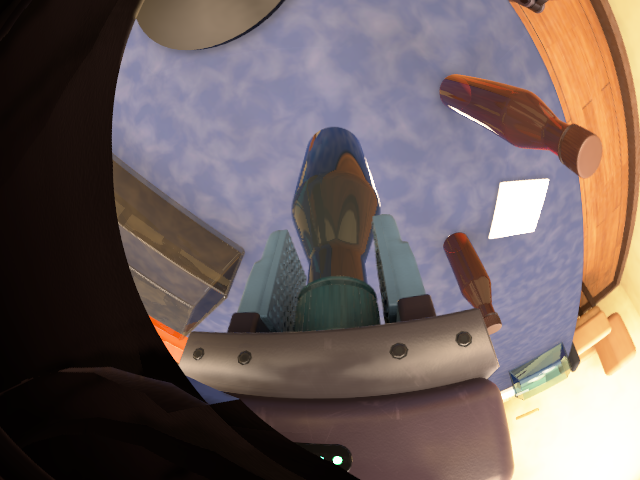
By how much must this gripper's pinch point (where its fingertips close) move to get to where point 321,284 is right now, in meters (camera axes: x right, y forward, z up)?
(-0.008, -0.046, -0.010)

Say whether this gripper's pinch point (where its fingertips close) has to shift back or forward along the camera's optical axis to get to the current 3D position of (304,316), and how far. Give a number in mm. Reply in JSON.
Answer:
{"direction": "back", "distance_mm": 54}

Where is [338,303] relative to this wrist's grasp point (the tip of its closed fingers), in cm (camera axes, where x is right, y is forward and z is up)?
(-0.3, -5.6, -1.4)

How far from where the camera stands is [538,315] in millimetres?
623

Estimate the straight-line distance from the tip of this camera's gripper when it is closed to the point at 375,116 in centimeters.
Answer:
25.8

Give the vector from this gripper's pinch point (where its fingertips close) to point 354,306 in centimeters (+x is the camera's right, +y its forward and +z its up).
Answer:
(0.2, -5.6, -1.5)

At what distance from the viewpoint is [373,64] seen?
25.8 centimetres

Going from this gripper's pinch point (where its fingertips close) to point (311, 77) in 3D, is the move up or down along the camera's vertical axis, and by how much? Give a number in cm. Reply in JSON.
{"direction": "up", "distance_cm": 22.0}

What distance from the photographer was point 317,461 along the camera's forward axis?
0.013 m

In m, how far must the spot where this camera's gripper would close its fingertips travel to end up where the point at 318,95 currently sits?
0.257

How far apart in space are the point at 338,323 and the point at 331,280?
1.8 centimetres

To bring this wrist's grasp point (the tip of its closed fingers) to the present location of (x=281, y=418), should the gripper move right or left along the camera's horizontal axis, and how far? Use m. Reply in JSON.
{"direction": "left", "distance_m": 0.018}

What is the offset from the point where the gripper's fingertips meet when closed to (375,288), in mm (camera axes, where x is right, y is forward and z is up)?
(116, 405, -104)

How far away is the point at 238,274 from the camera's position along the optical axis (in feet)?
1.759

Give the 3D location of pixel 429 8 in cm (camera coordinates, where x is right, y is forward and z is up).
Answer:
(14.1, 19.4, 29.9)

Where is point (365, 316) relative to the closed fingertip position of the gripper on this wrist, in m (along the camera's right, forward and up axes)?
(0.006, -0.057, -0.018)

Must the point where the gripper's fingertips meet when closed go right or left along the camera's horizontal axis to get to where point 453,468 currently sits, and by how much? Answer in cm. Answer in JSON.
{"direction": "right", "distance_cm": 1.9}

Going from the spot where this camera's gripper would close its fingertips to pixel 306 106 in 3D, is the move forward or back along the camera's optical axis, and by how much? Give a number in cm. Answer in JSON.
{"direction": "forward", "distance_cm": 17.2}

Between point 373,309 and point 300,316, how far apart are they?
2.5 cm

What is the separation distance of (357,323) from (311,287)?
0.023m
